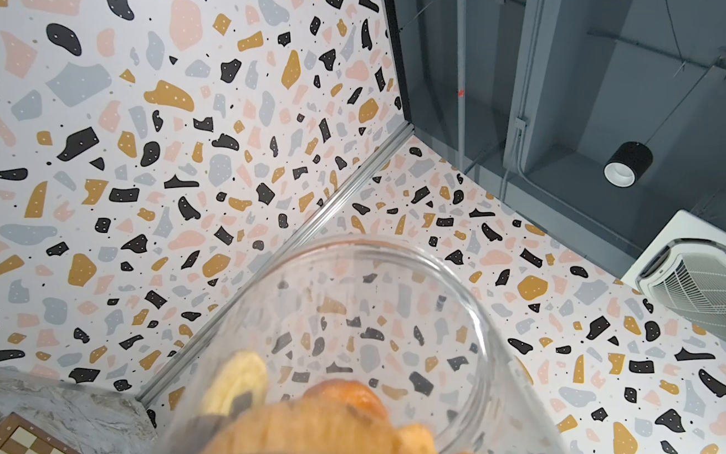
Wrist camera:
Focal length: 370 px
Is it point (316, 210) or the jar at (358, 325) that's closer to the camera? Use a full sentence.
Point (316, 210) and the jar at (358, 325) differ in depth, and the closer of them is the jar at (358, 325).
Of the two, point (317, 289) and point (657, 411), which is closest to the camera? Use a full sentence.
In this photo, of point (317, 289) and point (657, 411), the one closer to the camera is point (317, 289).
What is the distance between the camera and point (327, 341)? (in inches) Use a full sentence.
Along the camera's viewing axis, point (327, 341) is 4.5 inches out.
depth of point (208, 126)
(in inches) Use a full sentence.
The range from the camera to point (208, 126) is 26.3 inches.
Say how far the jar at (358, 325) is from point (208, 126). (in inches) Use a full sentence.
Point (208, 126) lies at a distance from the jar at (358, 325) of about 25.1 inches.
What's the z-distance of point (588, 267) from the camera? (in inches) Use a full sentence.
The picture puts point (588, 267) at a depth of 31.6 inches.
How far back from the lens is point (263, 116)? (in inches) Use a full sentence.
From where the picture was taken, point (263, 116) is about 28.9 inches away.
